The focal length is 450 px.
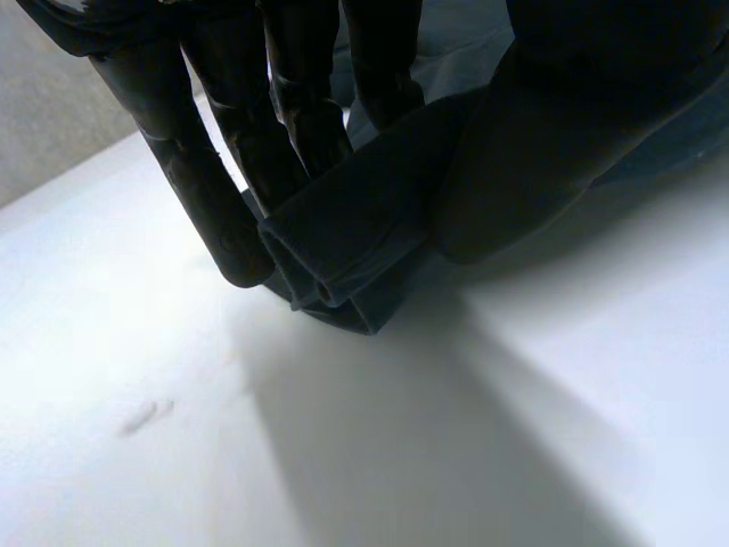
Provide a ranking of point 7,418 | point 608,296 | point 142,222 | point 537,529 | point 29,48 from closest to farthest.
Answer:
1. point 537,529
2. point 608,296
3. point 7,418
4. point 142,222
5. point 29,48

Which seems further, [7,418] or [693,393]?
[7,418]

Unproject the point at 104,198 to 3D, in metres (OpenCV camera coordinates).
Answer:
(-0.274, -0.082, 0.465)

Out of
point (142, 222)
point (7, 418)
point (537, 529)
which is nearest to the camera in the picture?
point (537, 529)

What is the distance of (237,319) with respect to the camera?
0.742 feet

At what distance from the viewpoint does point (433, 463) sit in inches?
5.45

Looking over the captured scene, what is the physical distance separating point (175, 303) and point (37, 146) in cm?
52.6

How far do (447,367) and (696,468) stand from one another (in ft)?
0.25

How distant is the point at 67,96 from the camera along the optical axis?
596 mm

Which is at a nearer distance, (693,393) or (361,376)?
(693,393)

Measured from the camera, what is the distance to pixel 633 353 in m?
0.14

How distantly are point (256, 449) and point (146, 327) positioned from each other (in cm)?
12.6

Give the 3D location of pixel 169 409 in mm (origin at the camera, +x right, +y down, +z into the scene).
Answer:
(-87, 59, 197)

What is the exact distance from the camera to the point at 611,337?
0.15 meters

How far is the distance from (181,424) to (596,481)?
0.16m

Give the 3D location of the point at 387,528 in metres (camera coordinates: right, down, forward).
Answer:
(0.006, 0.073, 0.129)

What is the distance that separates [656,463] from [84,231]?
0.46 meters

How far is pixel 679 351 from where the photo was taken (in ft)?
0.44

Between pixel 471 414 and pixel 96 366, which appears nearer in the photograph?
pixel 471 414

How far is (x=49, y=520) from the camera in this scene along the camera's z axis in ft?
0.58

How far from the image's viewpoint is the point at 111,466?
0.18m

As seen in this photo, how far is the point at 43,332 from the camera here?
0.29m

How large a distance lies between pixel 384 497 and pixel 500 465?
36mm
